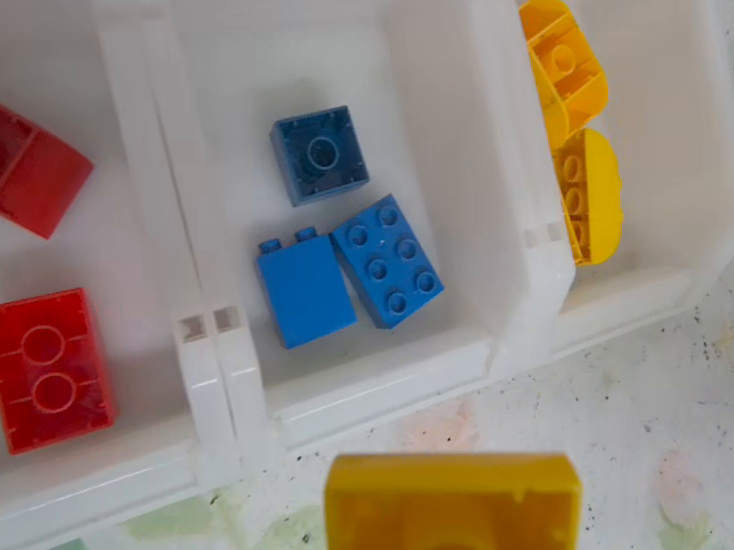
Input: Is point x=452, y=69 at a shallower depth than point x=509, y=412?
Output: yes
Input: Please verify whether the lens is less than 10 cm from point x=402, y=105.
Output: no
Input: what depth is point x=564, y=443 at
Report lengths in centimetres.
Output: 29.8
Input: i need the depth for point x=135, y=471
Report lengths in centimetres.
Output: 20.4
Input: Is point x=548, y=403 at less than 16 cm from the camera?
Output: no
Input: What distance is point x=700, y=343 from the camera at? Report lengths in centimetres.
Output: 32.7
